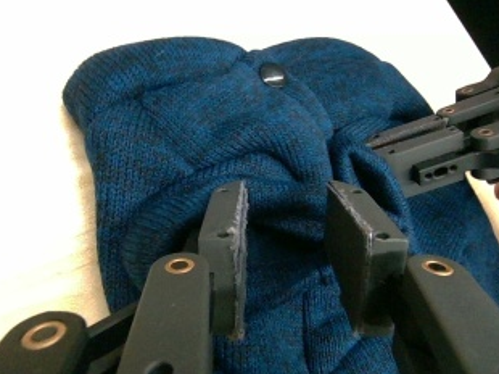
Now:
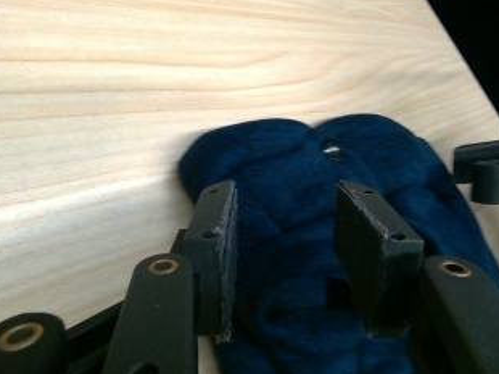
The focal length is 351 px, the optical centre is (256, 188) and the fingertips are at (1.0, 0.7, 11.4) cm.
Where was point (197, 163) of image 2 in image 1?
[80, 89]
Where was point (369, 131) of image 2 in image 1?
[321, 55]
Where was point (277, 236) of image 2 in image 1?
[185, 177]
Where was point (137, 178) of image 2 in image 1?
[5, 108]
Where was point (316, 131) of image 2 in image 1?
[252, 53]
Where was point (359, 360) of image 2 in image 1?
[304, 316]
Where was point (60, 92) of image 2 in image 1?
out of view
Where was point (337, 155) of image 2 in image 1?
[278, 82]
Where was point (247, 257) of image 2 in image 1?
[141, 202]
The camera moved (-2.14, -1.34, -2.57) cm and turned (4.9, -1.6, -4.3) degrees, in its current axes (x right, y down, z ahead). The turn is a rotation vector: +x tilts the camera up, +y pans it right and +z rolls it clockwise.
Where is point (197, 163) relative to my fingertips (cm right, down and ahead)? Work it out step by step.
Match in image 1: (80, 89)
Lens distortion: small
Without the rotation = (80, 89) rotated by (-4.9, 1.6, 4.3) degrees = (102, 110)
Shift in x = 102 - 197 = -95 px
Pixels from centre = 102 - 256 = -154 px
Depth = (focal length * move right - pixels from centre * move ahead) / shift = (351 * (-2.14) - (-154) * (-2.57)) / (-95) = (-751.14 - 395.78) / (-95) = -1146.92 / (-95) = 12.1 cm
Right of the camera = (x - centre x) * depth / focal length = (197 - 256) * 12.1 / 351 = -2.0 cm
Down from the camera = (y - centre y) * depth / focal length = (163 - 188) * 12.1 / 351 = -0.9 cm
From the fingertips = (right, down, depth) - fingertips = (-2.0, -0.9, 12.1) - (1.0, 0.7, 11.4) = (-3.0, -1.6, 0.7) cm
If I closed now, would that point be between the fingertips? maybe
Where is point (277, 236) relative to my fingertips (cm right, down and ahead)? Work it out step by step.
Match in image 1: (185, 177)
Lens distortion: small
Without the rotation = (185, 177) rotated by (-4.9, 1.6, 4.3) degrees = (195, 202)
Shift in x = 195 - 277 = -82 px
Pixels from centre = 195 - 256 = -61 px
Depth = (focal length * move right - pixels from centre * move ahead) / shift = (351 * (-2.14) - (-61) * (-2.57)) / (-82) = (-751.14 - 156.77) / (-82) = -907.91 / (-82) = 11.1 cm
Right of the camera = (x - centre x) * depth / focal length = (277 - 256) * 11.1 / 351 = 0.7 cm
Down from the camera = (y - centre y) * depth / focal length = (236 - 188) * 11.1 / 351 = 1.5 cm
From the fingertips = (right, down, depth) - fingertips = (0.7, 1.5, 11.1) - (1.0, 0.7, 11.4) = (-0.3, 0.8, -0.3) cm
If I closed now, would that point be between the fingertips? yes
